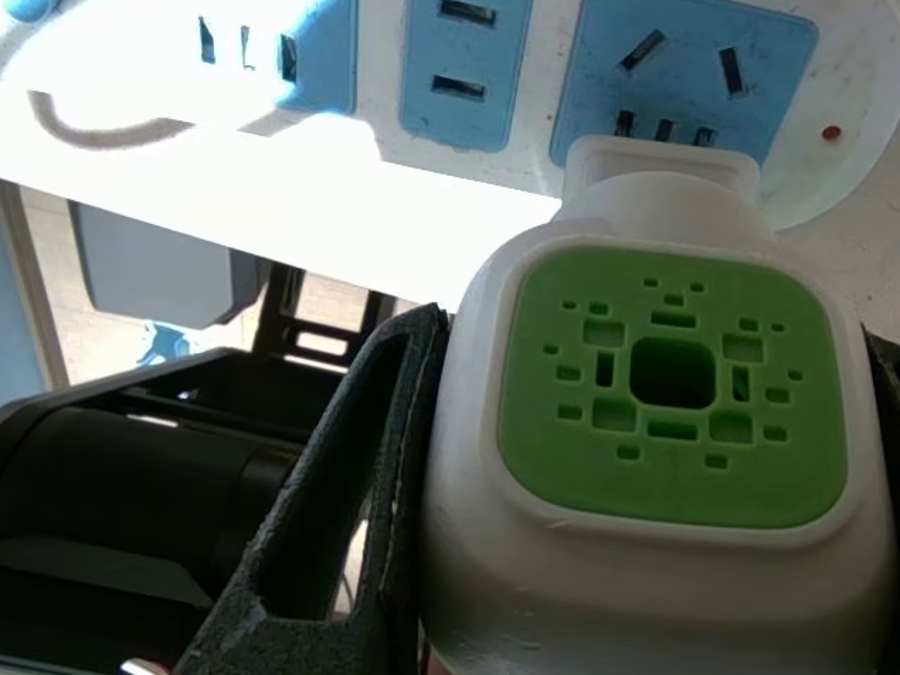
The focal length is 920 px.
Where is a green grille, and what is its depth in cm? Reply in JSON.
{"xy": [671, 403], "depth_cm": 11.0}
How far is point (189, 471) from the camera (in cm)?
47.0
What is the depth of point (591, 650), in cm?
9.5
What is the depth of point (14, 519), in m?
0.430
